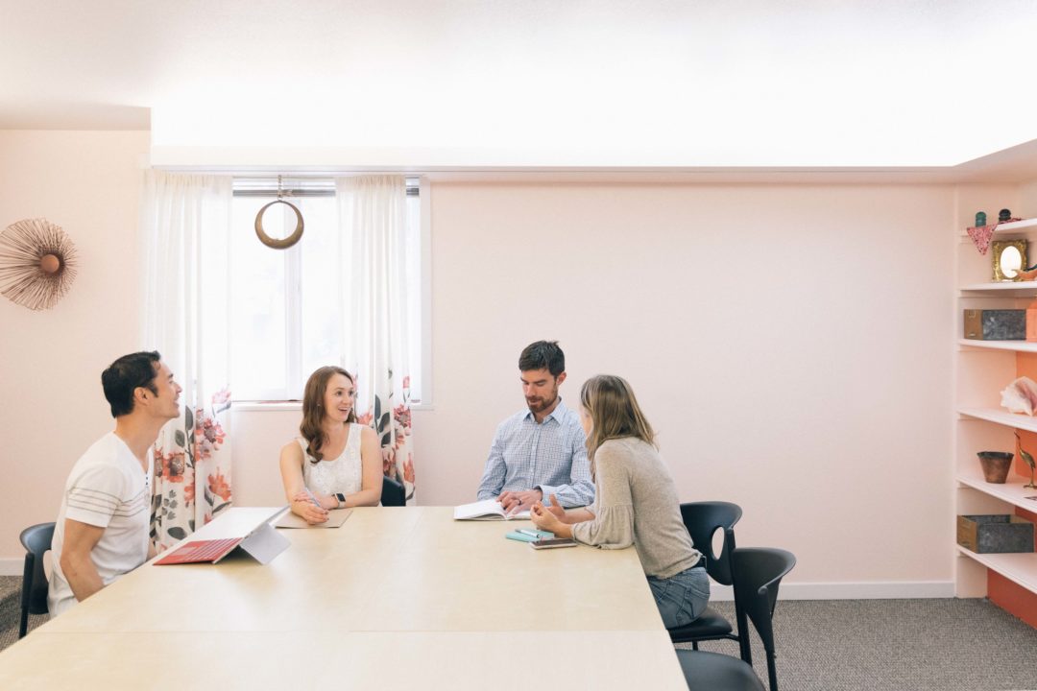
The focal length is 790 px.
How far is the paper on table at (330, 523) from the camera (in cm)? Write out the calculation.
Endpoints: (276, 522), (348, 518)
Physical size ≈ 28.9 cm
Size in the image = √((348 - 276)² + (522 - 518)²) = 72 px
Distance = focal length · physical size / size in the image = 790 · 28.9 / 72 = 317.1 cm
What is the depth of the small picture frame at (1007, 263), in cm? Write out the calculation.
Endpoints: (1010, 240), (1010, 281)
Physical size ≈ 23.0 cm
Size in the image = 281 - 240 = 41 px
Distance = focal length · physical size / size in the image = 790 · 23.0 / 41 = 443.2 cm
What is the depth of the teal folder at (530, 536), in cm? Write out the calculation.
Endpoints: (506, 534), (554, 538)
Physical size ≈ 17.8 cm
Size in the image = √((554 - 506)² + (538 - 534)²) = 48 px
Distance = focal length · physical size / size in the image = 790 · 17.8 / 48 = 293.0 cm
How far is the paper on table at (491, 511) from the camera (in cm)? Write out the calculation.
Endpoints: (453, 511), (529, 510)
Physical size ≈ 30.9 cm
Size in the image = √((529 - 453)² + (511 - 510)²) = 76 px
Distance = focal length · physical size / size in the image = 790 · 30.9 / 76 = 321.2 cm
